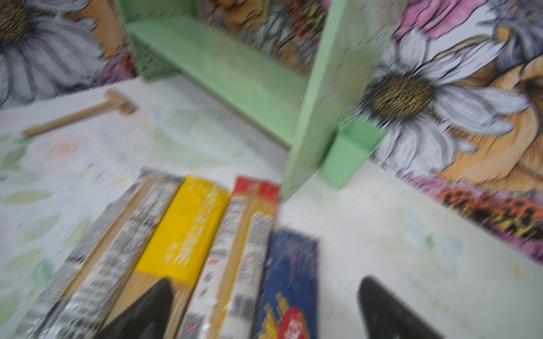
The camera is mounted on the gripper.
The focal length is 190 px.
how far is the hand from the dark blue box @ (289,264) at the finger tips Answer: 0.157 m
